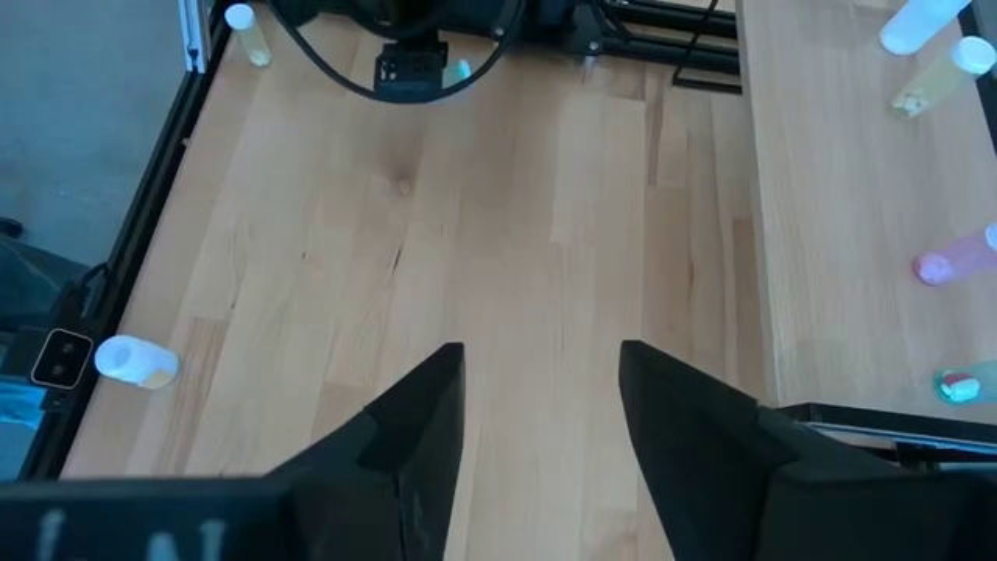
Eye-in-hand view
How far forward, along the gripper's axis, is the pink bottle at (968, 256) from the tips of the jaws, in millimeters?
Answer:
208 millimeters
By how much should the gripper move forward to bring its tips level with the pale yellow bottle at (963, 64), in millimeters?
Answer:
283 millimeters
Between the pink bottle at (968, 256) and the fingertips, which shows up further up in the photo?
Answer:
the pink bottle at (968, 256)
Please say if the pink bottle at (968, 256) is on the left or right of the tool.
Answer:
right
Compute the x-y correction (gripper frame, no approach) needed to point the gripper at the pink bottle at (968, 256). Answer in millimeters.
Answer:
right by 292 millimeters; down by 46 millimeters
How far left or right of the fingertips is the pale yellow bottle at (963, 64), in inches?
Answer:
right by 12.4 inches
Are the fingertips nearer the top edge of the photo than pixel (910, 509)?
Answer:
yes
